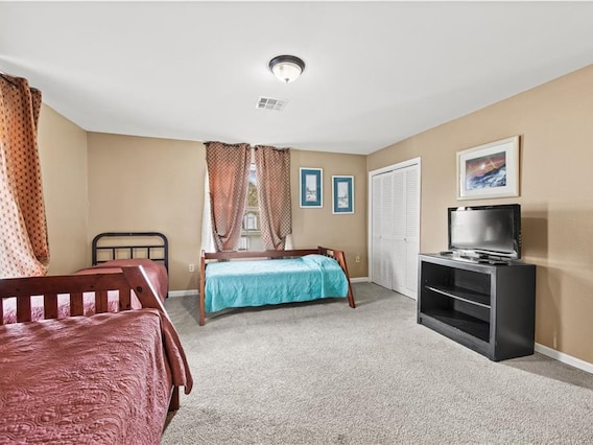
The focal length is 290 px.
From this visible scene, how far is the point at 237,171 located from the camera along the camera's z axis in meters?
4.43

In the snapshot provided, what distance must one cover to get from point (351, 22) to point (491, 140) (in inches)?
80.8

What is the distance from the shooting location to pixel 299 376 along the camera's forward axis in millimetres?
2133

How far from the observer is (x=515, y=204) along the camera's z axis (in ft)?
8.16

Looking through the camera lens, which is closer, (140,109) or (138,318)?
(138,318)

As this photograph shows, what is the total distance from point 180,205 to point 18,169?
1996mm

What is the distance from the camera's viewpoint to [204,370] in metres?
2.24

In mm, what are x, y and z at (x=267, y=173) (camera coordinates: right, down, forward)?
(-448, -768, 4589)

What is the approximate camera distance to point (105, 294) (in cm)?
179

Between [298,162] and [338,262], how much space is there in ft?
6.08

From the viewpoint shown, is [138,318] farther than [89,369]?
Yes

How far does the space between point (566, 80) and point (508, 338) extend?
2115 millimetres

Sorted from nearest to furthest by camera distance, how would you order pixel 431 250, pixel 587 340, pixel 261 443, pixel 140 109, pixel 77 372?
1. pixel 77 372
2. pixel 261 443
3. pixel 587 340
4. pixel 140 109
5. pixel 431 250

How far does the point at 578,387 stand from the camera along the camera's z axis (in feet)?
6.40

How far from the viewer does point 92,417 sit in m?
0.80

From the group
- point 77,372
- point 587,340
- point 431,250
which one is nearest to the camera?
point 77,372

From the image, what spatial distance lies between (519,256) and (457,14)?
1.88 metres

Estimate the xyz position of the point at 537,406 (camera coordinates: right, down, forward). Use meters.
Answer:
(1.48, 1.13, 1.76)

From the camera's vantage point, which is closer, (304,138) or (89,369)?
(89,369)

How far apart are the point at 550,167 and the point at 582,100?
0.51 m

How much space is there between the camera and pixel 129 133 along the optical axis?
3965mm

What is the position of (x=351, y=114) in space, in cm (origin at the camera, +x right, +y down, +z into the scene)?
(61, -120, 321)

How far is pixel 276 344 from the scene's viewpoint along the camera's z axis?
8.82 ft
